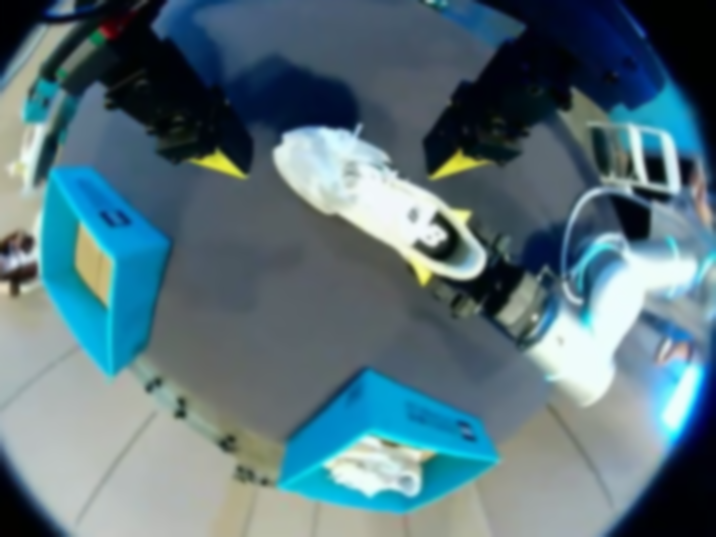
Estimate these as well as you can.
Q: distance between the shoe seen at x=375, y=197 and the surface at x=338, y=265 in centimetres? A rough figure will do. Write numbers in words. fourteen centimetres
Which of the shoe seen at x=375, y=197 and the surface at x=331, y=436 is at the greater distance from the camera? the surface at x=331, y=436
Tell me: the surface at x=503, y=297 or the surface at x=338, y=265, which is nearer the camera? the surface at x=503, y=297
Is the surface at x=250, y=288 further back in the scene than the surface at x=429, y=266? yes
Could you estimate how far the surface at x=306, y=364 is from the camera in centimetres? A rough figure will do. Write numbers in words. forty centimetres
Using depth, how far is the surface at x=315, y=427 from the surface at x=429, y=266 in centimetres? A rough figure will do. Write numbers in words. thirty-eight centimetres
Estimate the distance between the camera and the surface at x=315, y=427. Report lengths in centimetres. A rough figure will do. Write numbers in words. forty centimetres
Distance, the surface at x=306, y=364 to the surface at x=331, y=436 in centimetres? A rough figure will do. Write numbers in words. fourteen centimetres
